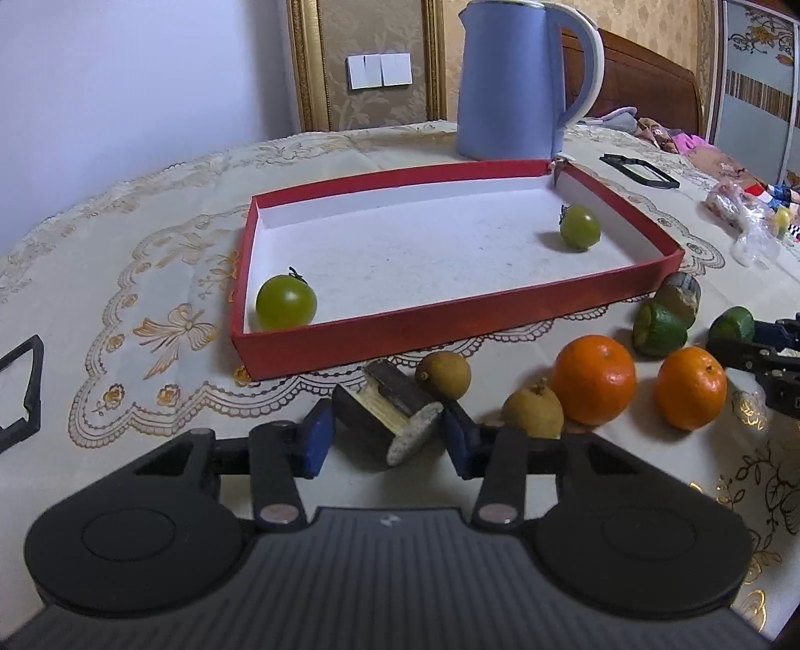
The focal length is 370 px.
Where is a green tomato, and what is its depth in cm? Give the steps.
Position in the image: (287, 301)
Endpoints: (258, 318), (311, 288)
Size in the image = √((311 − 258)² + (318 − 288)²) = 61 px
True size ≈ 3.4 cm
Depth = focal length × true size / size in the image = 370 × 3.4 / 61 = 20.6 cm
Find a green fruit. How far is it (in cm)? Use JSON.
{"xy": [659, 332], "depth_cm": 17.2}
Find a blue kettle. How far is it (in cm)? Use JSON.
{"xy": [512, 113], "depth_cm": 39.5}
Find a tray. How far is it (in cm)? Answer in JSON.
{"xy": [415, 258], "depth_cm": 27.0}
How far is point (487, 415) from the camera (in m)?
0.170
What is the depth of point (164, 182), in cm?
48.9
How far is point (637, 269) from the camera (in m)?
0.203
